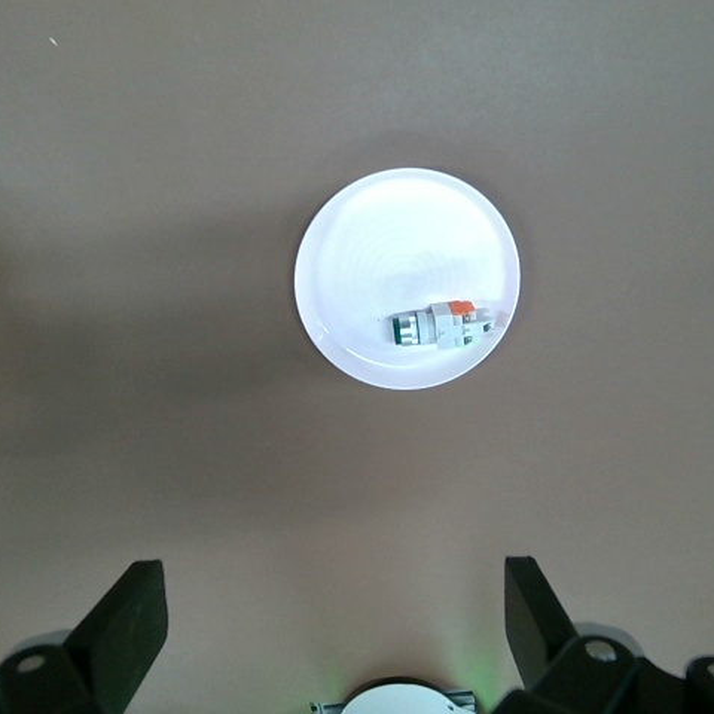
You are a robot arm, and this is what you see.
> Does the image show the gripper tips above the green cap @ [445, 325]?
No.
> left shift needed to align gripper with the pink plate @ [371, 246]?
no
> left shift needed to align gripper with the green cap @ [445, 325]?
no
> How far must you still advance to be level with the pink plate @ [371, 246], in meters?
Approx. 0.32 meters.
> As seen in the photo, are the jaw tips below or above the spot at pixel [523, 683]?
In the photo, the jaw tips are above the spot at pixel [523, 683].
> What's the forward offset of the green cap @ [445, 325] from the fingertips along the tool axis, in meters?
Around 0.31 meters forward.
